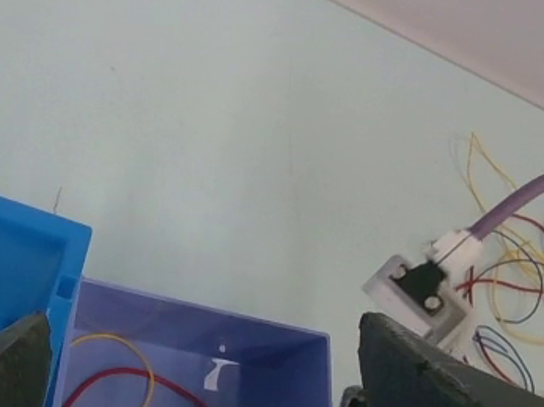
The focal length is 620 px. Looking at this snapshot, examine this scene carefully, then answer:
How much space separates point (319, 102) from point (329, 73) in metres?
0.052

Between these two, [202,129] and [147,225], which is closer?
[147,225]

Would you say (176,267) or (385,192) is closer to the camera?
(176,267)

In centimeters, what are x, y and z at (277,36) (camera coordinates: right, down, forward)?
(0.4, -17.1, 65.4)

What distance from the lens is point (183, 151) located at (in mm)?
508

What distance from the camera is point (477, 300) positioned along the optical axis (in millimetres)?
596

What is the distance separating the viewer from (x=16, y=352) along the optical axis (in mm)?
117

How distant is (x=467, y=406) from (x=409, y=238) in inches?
20.18

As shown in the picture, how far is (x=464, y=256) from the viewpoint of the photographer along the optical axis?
0.269 metres

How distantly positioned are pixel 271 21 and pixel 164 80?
0.572 feet

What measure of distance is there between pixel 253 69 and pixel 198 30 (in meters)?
0.064

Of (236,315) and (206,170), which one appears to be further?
(206,170)

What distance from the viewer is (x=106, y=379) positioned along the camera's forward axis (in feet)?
1.227

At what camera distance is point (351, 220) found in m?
0.566

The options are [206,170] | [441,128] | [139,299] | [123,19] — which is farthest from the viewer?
[441,128]

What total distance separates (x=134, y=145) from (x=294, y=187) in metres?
0.148

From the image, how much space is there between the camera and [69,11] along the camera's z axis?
1.728 ft

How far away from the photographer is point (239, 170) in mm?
528

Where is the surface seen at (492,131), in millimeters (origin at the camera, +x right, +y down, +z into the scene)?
(262, -85, 771)

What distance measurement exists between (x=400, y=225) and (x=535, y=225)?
209 mm

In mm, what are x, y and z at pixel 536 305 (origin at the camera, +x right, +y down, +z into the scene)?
(265, 104, 638)

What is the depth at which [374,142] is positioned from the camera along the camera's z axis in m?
0.643

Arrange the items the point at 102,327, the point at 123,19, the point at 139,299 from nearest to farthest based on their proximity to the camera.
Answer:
the point at 139,299 < the point at 102,327 < the point at 123,19
